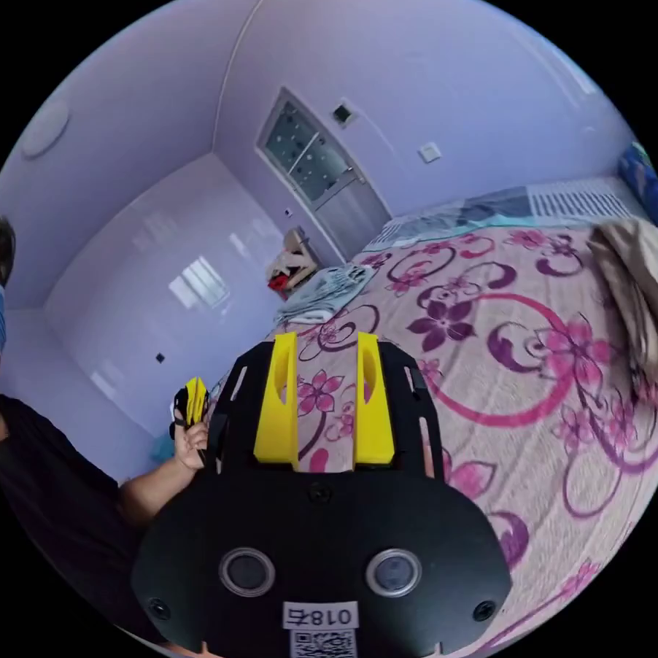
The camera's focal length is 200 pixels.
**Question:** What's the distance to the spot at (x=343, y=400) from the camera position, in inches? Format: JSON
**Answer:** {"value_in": 15.3}

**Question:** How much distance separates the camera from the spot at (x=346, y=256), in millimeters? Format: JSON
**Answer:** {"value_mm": 2221}

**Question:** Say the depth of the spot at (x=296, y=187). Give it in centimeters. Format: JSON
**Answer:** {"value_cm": 185.0}

